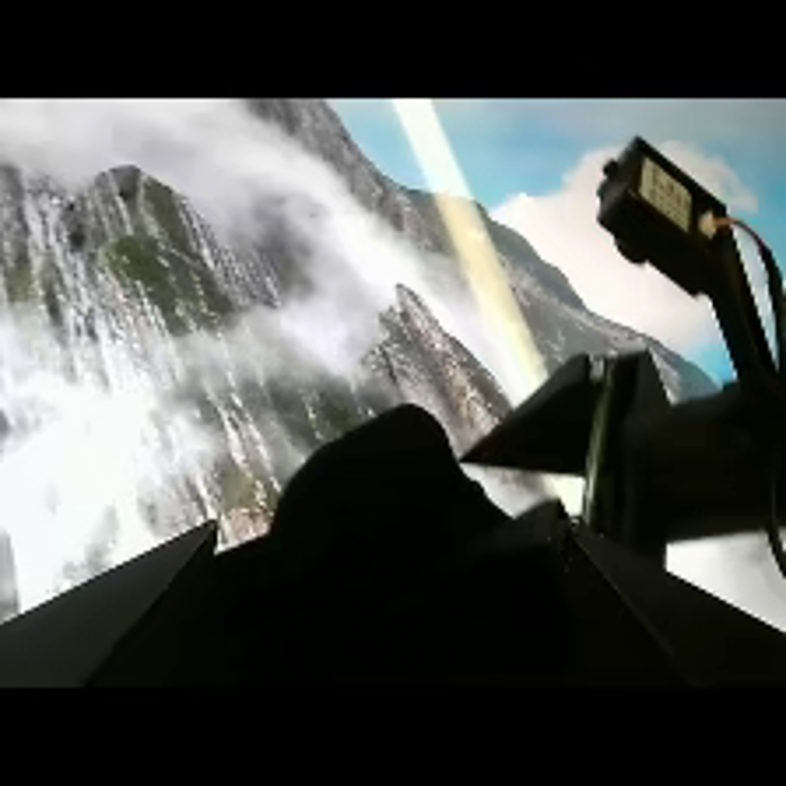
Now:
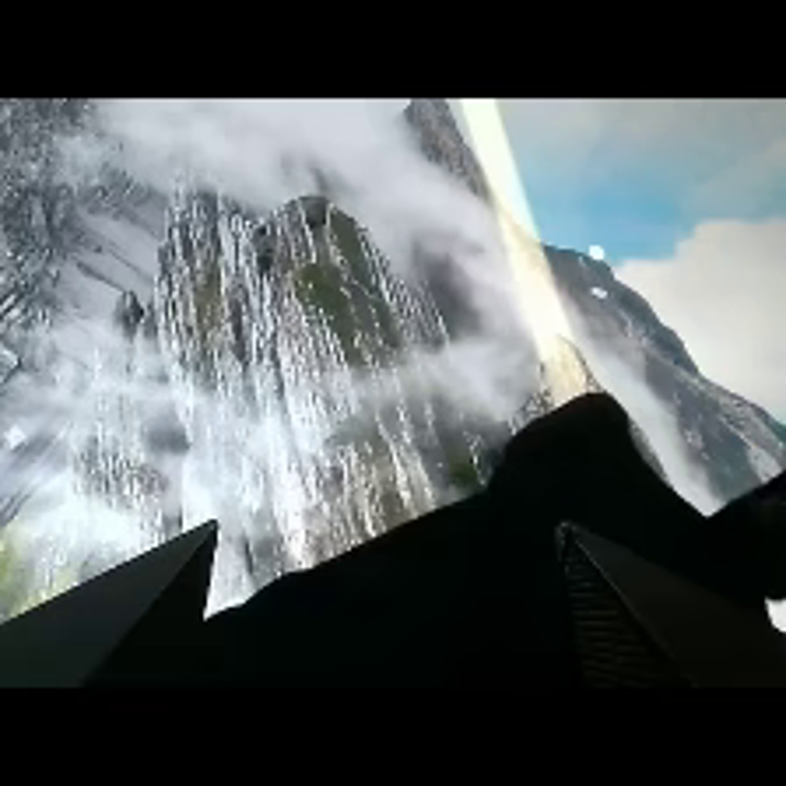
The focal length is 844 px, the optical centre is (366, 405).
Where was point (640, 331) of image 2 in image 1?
[520, 271]
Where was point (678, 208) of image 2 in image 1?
[554, 140]
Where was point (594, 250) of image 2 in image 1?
[467, 190]
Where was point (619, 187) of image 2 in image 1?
[490, 123]
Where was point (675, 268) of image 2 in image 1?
[554, 202]
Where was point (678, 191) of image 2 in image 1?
[554, 122]
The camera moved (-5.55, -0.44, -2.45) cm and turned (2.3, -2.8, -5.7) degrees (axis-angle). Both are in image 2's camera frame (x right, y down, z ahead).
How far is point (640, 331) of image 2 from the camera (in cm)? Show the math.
Match in image 1: (520, 271)
Lens distortion: small
Corrected for the turn = (520, 271) rotated by (-2.3, 2.8, 5.7) degrees = (573, 322)
Shift in x = 573 - 640 = -67 px
Pixels from centre = 573 - 366 = 207 px
Depth = (focal length * move right - pixels from centre * move ahead) / shift = (844 * (-5.55) - 207 * (-2.45)) / (-67) = (-4684.2 - (-507.15)) / (-67) = -4177.05 / (-67) = 62.3 cm
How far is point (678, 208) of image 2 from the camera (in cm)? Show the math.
Match in image 1: (554, 140)
Lens distortion: small
Corrected for the turn = (554, 140) rotated by (-2.3, 2.8, 5.7) degrees = (619, 196)
Shift in x = 619 - 678 = -59 px
Pixels from centre = 619 - 366 = 253 px
Depth = (focal length * move right - pixels from centre * move ahead) / shift = (844 * (-5.55) - 253 * (-2.45)) / (-59) = (-4684.2 - (-619.85)) / (-59) = -4064.35 / (-59) = 68.9 cm
